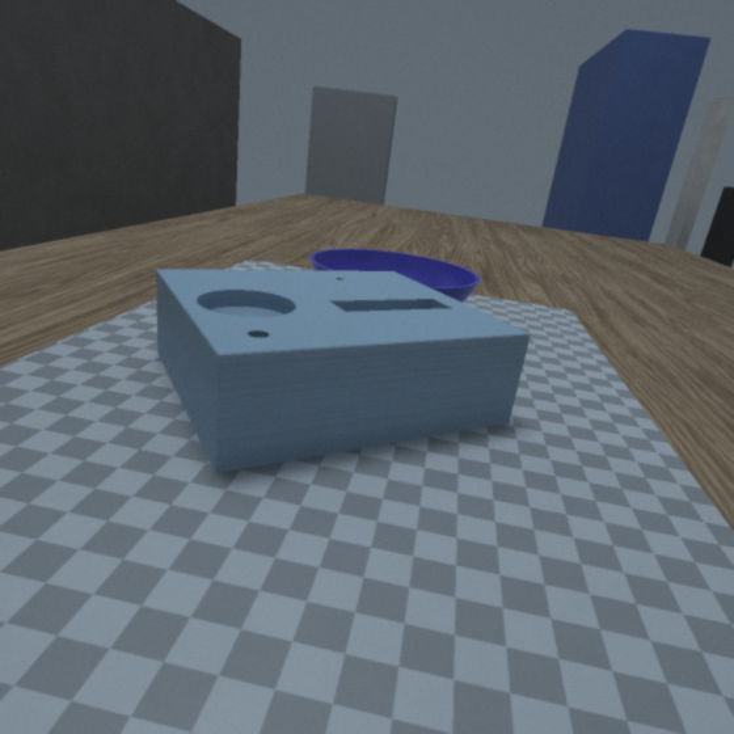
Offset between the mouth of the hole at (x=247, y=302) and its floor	0.3 inches
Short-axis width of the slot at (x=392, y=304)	0.7 inches
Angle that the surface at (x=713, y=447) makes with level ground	0°
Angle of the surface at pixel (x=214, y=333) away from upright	89°
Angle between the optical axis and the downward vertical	69°
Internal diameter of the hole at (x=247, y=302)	1.8 inches
